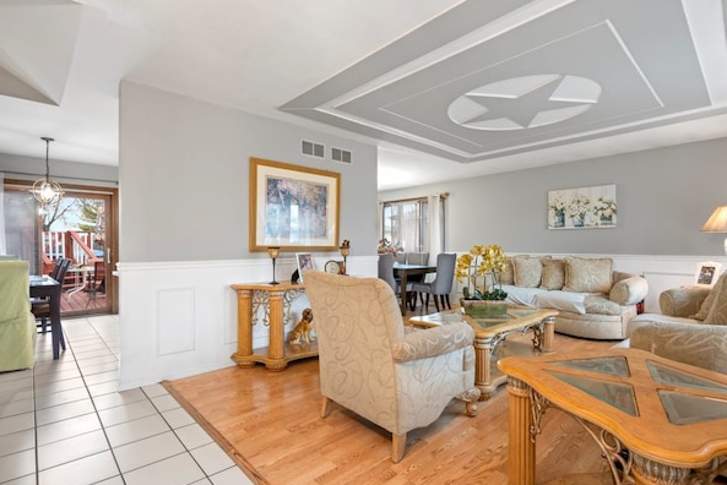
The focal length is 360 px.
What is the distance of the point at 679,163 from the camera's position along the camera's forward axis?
4.34 meters

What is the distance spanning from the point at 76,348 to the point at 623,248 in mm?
6882

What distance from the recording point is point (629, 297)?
4083 mm

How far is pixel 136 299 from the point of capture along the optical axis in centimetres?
295

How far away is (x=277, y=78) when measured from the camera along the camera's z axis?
2819 mm

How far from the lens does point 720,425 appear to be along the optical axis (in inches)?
39.7

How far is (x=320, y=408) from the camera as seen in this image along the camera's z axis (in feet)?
8.19

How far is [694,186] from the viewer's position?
424 cm

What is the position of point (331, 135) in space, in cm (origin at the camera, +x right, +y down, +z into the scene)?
(-36, -125, 415)

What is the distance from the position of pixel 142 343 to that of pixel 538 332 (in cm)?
342

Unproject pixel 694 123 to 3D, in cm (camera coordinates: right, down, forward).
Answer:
(343, -124, 356)

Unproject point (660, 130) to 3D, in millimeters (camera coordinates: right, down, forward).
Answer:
(3268, -1234, 3798)

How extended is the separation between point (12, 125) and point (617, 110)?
6.23 meters

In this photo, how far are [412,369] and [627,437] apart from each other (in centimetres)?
104

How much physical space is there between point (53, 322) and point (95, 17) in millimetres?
3104

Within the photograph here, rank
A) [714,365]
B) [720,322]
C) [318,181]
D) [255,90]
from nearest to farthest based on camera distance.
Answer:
[714,365]
[720,322]
[255,90]
[318,181]

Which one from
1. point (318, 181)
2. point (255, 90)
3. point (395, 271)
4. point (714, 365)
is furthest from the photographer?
point (395, 271)

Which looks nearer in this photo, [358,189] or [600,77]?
[600,77]

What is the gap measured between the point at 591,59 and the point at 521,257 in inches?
135

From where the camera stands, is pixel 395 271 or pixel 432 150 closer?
pixel 432 150

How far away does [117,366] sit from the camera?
11.2 feet

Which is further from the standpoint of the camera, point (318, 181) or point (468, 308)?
point (318, 181)

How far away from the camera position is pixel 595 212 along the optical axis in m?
5.04
